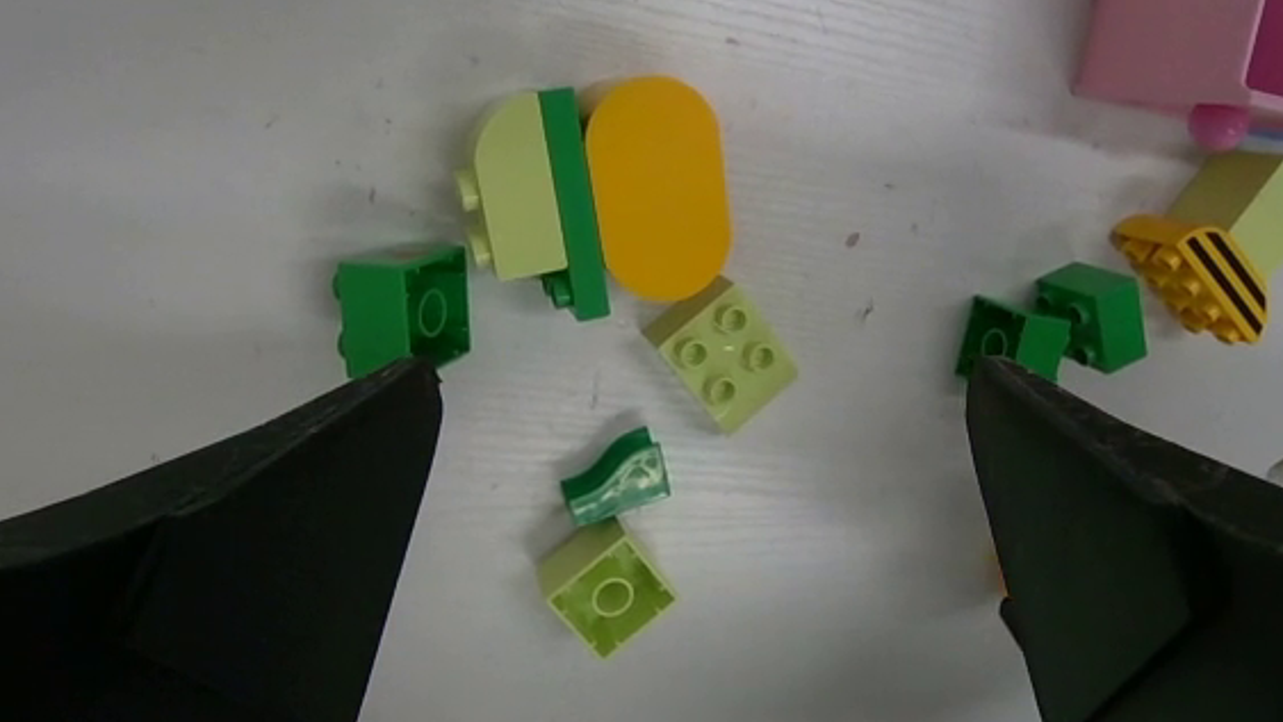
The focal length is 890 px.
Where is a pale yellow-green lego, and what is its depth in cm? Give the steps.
Location: (504, 183)
Opposite edges: (491, 108), (521, 276)
Apparent span = sqrt((521 - 491)^2 + (276 - 108)^2) = 171 px
True span: about 4.4 cm
Distance = focal length * true span / apparent span = 890 * 4.4 / 171 = 22.9 cm
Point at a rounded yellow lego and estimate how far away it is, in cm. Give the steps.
Location: (657, 160)
Opposite edges: (643, 77), (677, 300)
Apparent span = sqrt((677 - 643)^2 + (300 - 77)^2) = 226 px
True span: about 6.3 cm
Distance = focal length * true span / apparent span = 890 * 6.3 / 226 = 24.8 cm
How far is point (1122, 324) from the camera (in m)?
0.317
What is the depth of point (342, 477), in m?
0.116
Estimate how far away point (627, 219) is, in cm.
24.6
